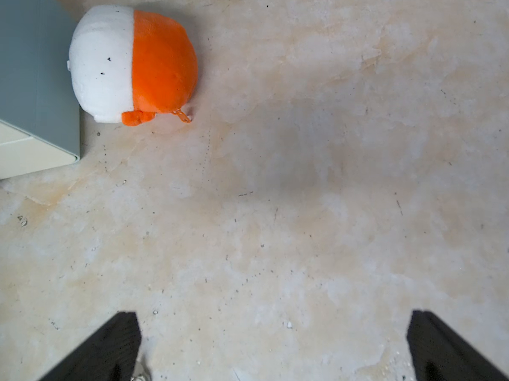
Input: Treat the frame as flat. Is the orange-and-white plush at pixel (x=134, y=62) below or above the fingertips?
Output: Above.
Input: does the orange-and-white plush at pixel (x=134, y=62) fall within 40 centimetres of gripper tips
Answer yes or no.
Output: Yes.
